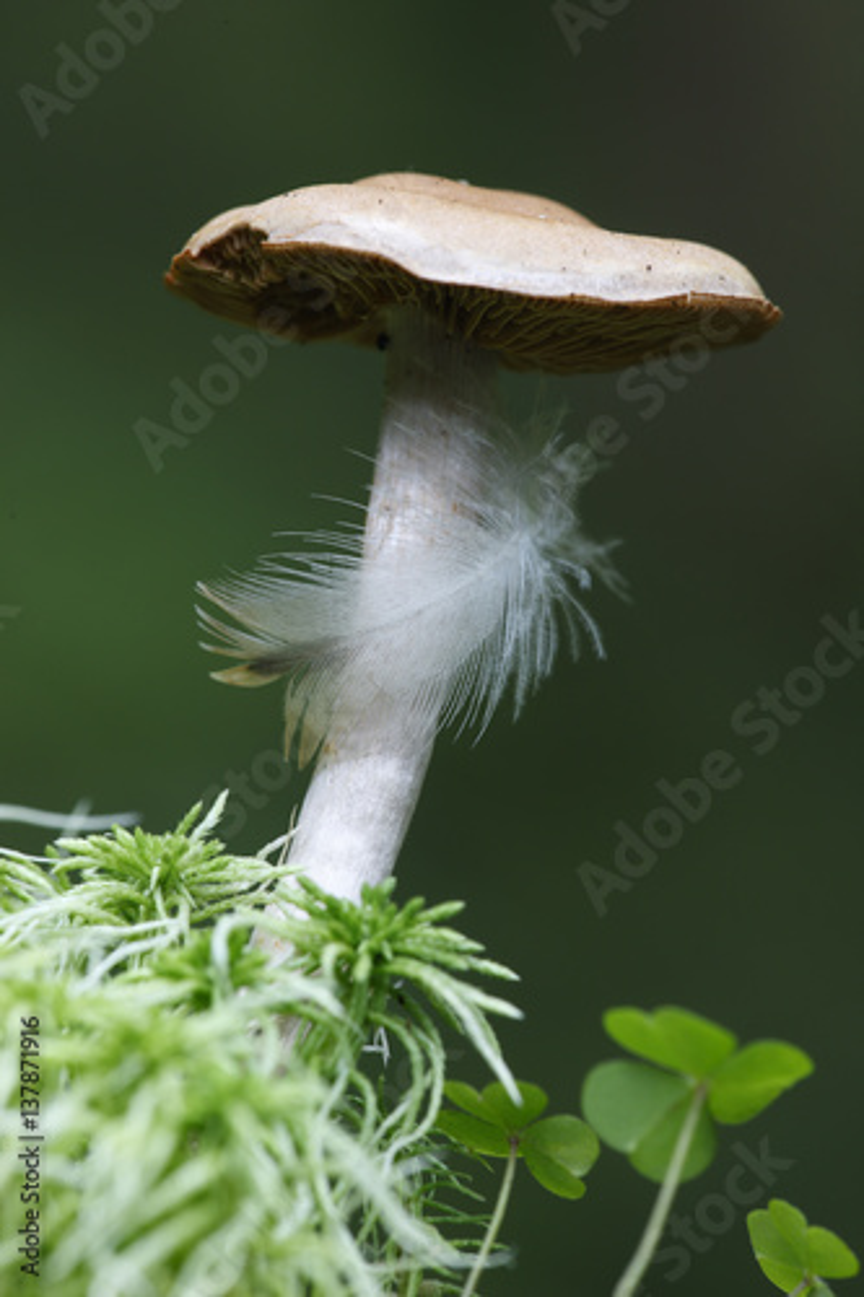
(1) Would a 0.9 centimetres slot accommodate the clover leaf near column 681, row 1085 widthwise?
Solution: nope
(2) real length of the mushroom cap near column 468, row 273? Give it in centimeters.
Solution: Roughly 6.3 centimetres.
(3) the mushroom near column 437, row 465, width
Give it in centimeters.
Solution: Something like 5.7 centimetres.
